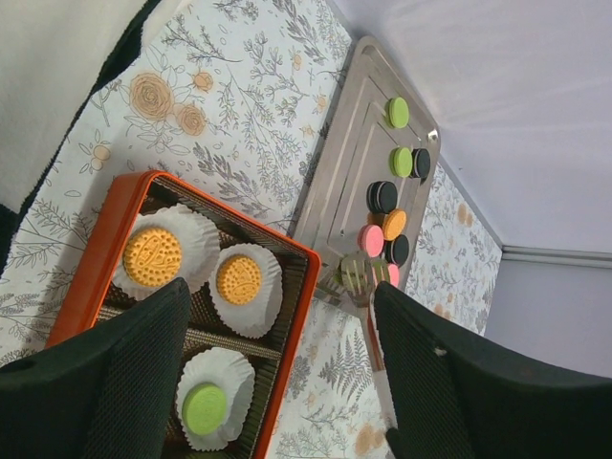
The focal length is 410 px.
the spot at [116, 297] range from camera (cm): 31.7
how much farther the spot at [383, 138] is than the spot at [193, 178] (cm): 22.4
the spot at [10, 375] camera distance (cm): 6.4
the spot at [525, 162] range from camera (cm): 69.9
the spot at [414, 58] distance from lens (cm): 57.1
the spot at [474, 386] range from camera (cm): 7.2
